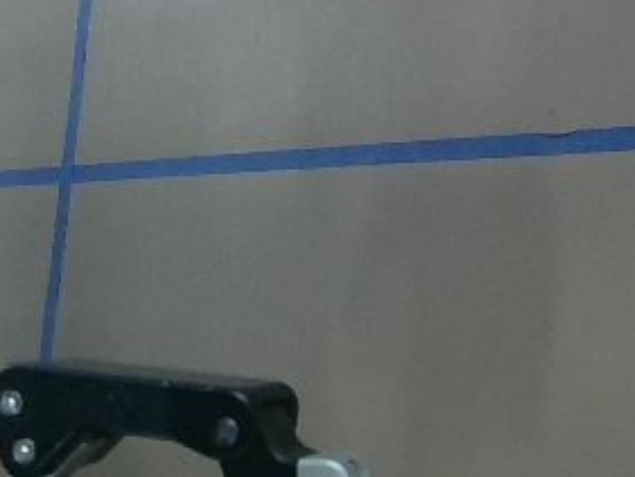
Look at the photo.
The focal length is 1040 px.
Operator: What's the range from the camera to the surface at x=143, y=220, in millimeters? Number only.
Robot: 568
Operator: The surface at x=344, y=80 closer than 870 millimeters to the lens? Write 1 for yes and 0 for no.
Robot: 1
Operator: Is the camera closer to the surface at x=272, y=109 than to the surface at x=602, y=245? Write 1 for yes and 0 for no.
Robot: 0
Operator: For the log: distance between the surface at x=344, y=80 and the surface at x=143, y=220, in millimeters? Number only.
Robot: 143
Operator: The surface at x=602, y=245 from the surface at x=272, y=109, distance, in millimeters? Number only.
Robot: 190
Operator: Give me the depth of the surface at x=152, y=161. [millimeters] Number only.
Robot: 570
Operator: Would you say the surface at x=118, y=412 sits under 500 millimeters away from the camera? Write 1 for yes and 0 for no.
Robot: 1
